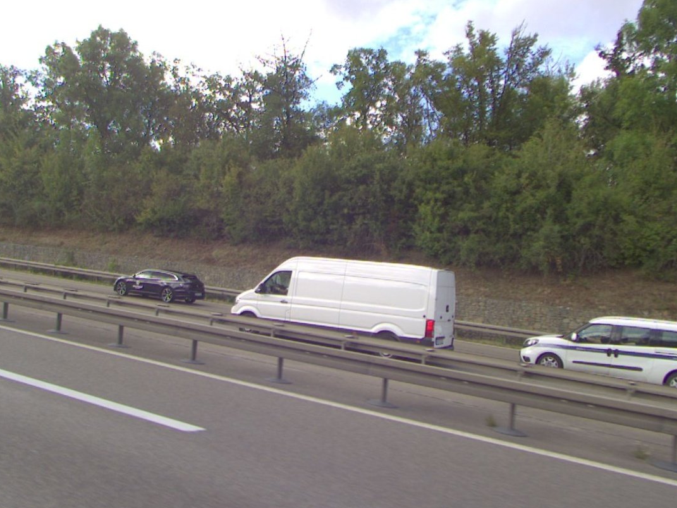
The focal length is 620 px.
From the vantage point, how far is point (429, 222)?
30.5m

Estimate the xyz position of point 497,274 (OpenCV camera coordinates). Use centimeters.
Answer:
(709, 90, 2878)

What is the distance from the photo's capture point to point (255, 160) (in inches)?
1476

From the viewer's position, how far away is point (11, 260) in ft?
131

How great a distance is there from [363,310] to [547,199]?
14575 mm

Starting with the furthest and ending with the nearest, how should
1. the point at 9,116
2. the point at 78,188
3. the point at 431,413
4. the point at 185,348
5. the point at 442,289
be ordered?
the point at 9,116, the point at 78,188, the point at 442,289, the point at 185,348, the point at 431,413

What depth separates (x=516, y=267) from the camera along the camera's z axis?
2900 centimetres

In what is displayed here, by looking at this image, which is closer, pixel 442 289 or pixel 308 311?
pixel 442 289

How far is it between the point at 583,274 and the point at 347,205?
38.1 ft

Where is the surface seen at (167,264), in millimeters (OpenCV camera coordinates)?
(-9908, 564, 35298)

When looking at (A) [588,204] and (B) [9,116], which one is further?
(B) [9,116]

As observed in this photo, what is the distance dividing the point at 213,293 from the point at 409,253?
10065 millimetres

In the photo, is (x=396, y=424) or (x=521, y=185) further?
(x=521, y=185)

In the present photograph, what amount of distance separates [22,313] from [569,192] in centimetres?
2342

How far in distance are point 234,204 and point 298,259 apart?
19.7 ft

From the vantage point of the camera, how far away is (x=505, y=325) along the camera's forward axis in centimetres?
2674

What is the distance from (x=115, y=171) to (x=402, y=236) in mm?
22291

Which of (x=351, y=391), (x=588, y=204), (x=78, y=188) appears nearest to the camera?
(x=351, y=391)

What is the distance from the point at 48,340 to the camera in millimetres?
11929

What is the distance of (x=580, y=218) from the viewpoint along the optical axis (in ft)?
90.7

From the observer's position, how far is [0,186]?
4677cm

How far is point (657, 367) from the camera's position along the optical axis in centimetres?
1669

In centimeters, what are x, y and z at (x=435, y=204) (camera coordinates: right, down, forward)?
(461, -226, 3088)
